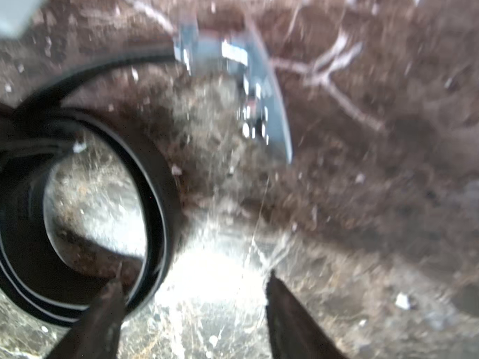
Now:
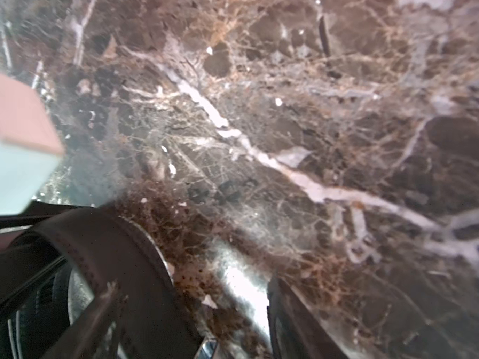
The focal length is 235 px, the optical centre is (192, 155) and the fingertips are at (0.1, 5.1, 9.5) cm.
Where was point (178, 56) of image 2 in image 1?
out of view
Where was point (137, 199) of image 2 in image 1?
[105, 109]
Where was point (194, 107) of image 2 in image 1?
[149, 22]
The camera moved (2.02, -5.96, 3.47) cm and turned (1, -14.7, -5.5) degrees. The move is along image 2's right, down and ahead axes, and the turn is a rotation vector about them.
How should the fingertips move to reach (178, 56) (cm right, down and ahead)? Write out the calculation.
In image 1: out of view, so can't triangulate
Estimated depth ≈ 13.9 cm
Right of the camera ≈ -0.8 cm
Down from the camera ≈ -5.5 cm
From the fingertips = (right, down, depth) - fingertips = (-0.8, -5.5, 13.9) - (0.1, 5.1, 9.5) = (-0.9, -10.6, 4.4) cm
Between the fingers? no
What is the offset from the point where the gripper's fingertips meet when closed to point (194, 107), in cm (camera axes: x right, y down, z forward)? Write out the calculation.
In image 1: (149, 22)
Lens distortion: small, but non-square pixels can throw off triangulation
Estimated depth ≈ 13.3 cm
Right of the camera ≈ 0.1 cm
Down from the camera ≈ -2.5 cm
From the fingertips = (right, down, depth) - fingertips = (0.1, -2.5, 13.3) - (0.1, 5.1, 9.5) = (0.0, -7.6, 3.8) cm
Between the fingers? no
